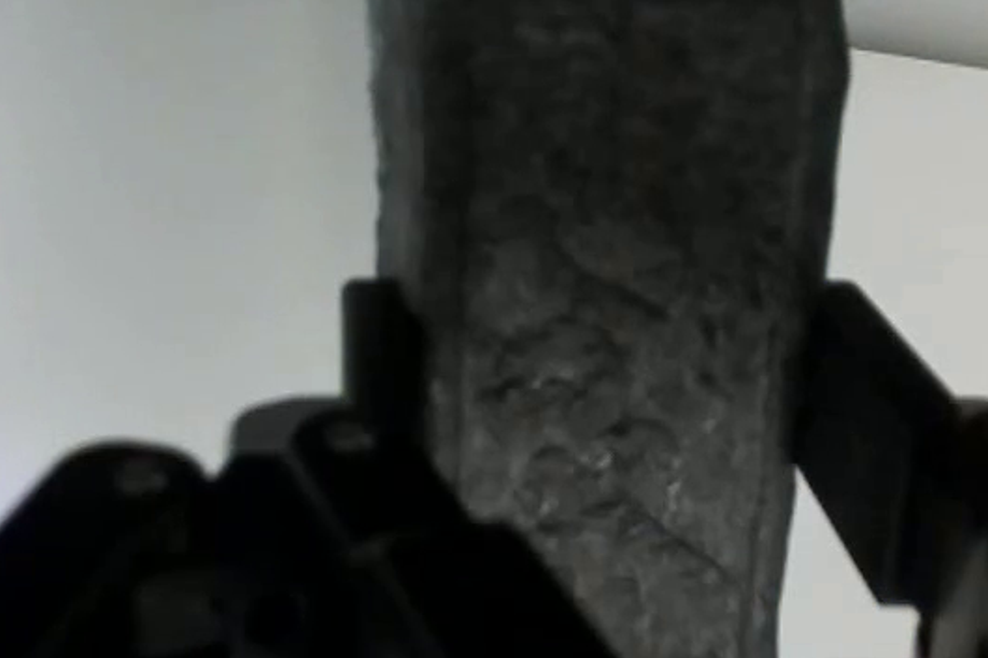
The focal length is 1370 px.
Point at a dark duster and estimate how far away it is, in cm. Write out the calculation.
Position in the image: (613, 286)
Opposite edges: (401, 287), (823, 275)
Apparent size = √((823 − 401)² + (287 − 275)²) = 422 px
Actual size ≈ 4.8 cm
Distance from the camera = focal length × actual size / apparent size = 1370 × 4.8 / 422 = 15.6 cm
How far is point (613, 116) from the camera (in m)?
0.148
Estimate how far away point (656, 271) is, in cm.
15.2
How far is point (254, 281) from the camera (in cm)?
36.2
